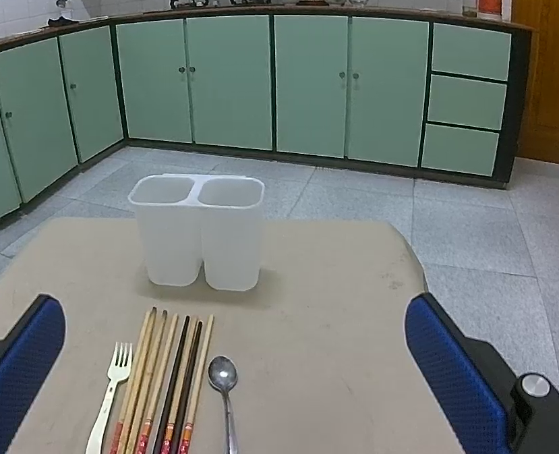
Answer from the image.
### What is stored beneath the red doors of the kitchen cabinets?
The cabinet doors are green rather than red, and they're closed, so what's inside can't be seen.

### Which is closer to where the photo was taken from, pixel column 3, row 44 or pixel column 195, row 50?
pixel column 3, row 44

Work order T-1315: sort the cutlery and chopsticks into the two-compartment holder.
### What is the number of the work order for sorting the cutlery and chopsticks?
The work order number is T-1315.

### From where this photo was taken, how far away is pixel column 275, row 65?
1840 mm

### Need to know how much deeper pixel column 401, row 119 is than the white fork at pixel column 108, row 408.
1458 mm

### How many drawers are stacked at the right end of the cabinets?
There are three drawers.

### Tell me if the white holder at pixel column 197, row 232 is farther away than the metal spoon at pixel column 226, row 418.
yes

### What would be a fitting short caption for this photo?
Utensils awaiting sorting in a kitchen

